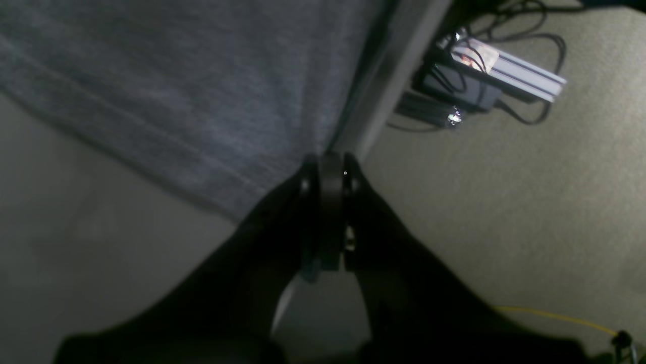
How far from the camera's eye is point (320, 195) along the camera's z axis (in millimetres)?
94

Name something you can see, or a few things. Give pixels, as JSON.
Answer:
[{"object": "T-shirt", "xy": [175, 91]}, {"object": "power brick", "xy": [460, 91]}]

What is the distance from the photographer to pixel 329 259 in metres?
0.10
